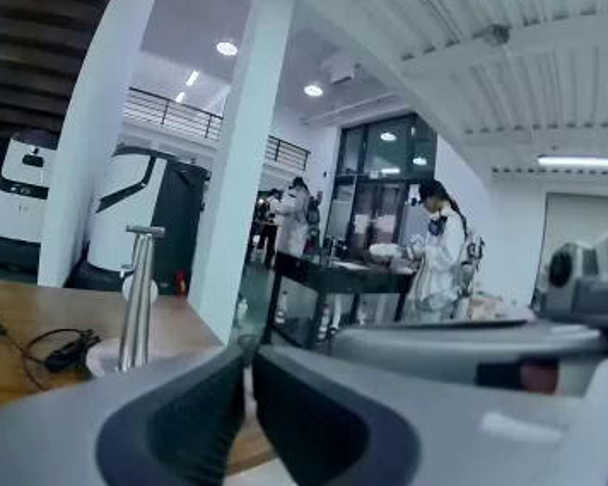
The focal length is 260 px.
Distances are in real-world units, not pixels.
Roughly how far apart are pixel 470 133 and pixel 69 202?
4.575 meters

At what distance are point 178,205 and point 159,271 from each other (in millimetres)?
434

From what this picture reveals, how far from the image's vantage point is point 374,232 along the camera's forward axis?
687.1 cm

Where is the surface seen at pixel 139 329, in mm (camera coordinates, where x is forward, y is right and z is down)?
(326, -239, 137)

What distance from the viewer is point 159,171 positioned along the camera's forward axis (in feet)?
4.409

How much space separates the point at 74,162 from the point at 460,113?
4010mm

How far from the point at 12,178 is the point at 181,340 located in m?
1.839

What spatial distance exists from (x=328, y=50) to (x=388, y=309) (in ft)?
17.760

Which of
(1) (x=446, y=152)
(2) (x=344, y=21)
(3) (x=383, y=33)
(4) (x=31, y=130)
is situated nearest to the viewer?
(4) (x=31, y=130)

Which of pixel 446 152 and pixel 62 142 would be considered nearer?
pixel 62 142

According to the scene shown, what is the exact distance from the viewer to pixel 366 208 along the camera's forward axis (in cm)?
714.6

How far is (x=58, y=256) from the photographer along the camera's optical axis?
3.082 ft

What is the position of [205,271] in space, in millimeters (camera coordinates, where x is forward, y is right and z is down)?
(1224, -486, 153)

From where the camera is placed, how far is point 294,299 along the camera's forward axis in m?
1.835

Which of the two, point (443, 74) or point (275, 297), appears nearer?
point (275, 297)

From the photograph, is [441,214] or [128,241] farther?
[441,214]

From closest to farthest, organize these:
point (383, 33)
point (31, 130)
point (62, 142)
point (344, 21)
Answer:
point (62, 142) < point (31, 130) < point (344, 21) < point (383, 33)

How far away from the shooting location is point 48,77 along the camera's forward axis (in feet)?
4.328

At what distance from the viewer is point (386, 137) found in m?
6.870

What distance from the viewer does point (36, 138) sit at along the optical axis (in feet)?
3.499

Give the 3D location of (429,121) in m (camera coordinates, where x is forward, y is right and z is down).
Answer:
(2.884, 1.566, -1.417)

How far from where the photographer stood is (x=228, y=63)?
4.941 meters

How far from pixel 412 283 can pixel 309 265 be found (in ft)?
2.951
